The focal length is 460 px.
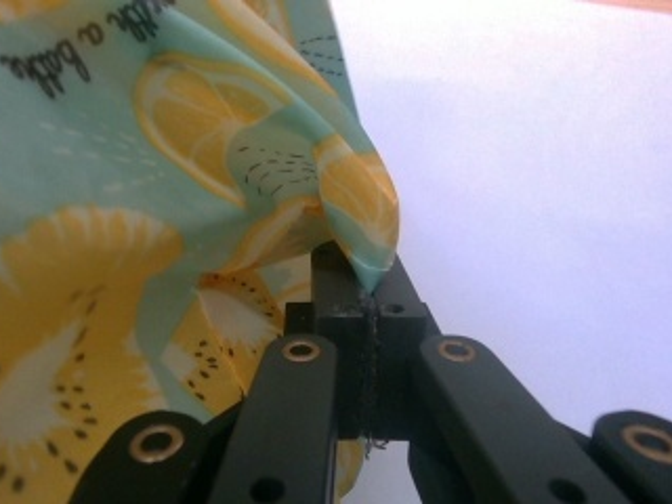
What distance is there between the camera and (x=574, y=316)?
17.1 centimetres

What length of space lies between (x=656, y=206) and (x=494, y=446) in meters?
0.192

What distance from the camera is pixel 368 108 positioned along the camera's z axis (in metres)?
0.227

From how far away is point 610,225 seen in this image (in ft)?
0.633

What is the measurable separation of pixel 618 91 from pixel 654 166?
0.051m

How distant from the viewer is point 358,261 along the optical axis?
98 mm

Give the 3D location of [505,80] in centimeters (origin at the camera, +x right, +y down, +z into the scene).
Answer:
(8.7, -8.9, 24.0)

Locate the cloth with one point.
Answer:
(76,211)

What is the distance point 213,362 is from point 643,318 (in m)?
0.154

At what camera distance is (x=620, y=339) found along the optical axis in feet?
0.549

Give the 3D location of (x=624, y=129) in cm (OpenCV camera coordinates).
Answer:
(13.8, -5.9, 22.4)

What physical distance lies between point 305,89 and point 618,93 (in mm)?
212

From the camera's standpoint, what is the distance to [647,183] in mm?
206

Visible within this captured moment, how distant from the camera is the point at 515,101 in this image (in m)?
0.232

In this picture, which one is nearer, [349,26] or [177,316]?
[177,316]

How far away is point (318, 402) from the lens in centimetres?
6.1

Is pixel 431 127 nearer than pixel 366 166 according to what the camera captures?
No

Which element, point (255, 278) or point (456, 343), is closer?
point (456, 343)
